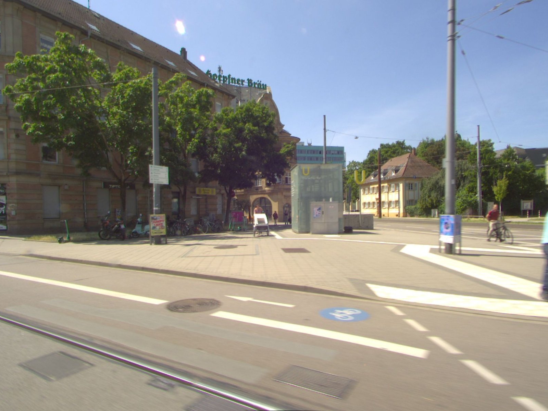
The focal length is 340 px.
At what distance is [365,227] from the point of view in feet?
84.7

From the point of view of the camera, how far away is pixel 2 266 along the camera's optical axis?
10.2 m

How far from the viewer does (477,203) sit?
47.5m

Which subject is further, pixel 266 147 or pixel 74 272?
pixel 266 147

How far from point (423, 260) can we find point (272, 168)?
24.4 meters

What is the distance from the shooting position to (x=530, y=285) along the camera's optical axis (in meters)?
6.54

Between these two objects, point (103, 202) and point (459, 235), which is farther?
point (103, 202)

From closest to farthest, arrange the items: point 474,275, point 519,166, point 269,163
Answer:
point 474,275, point 269,163, point 519,166

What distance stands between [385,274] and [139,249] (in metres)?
9.33

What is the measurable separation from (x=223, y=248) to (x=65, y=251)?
5937mm

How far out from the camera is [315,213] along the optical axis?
1945cm

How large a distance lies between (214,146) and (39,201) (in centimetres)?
1444

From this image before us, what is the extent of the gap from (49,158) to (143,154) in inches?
318

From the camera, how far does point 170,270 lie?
8648 mm

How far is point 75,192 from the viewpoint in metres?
26.6

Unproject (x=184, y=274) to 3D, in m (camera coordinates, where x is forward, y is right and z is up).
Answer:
(8.35, -2.21, -1.64)

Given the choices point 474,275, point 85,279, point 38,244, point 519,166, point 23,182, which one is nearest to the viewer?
point 474,275

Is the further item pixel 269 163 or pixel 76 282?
pixel 269 163

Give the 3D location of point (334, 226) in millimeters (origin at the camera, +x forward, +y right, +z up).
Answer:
(19507, 3560, -1196)

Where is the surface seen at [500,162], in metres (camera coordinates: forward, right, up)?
(47.42, 32.50, 5.89)

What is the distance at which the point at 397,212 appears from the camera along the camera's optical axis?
6539 cm

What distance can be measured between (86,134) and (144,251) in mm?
11518

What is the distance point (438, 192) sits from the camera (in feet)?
177
